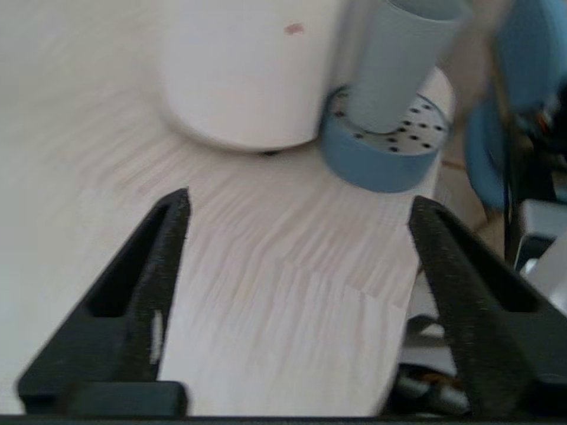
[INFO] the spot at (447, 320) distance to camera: 11cm
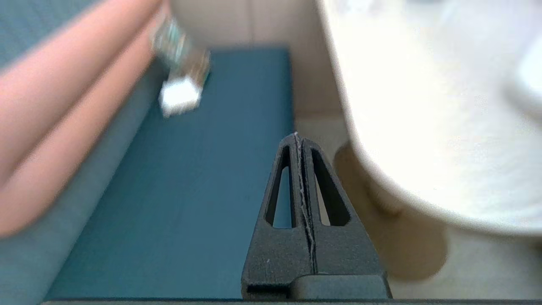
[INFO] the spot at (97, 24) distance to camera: 67cm
